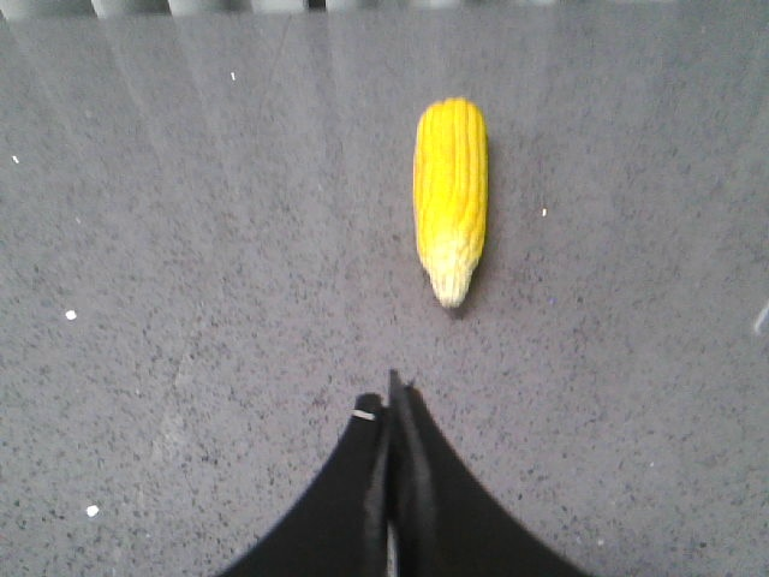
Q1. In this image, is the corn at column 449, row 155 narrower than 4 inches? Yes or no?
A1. yes

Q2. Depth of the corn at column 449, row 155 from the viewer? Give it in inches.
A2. 15.6 inches or so.

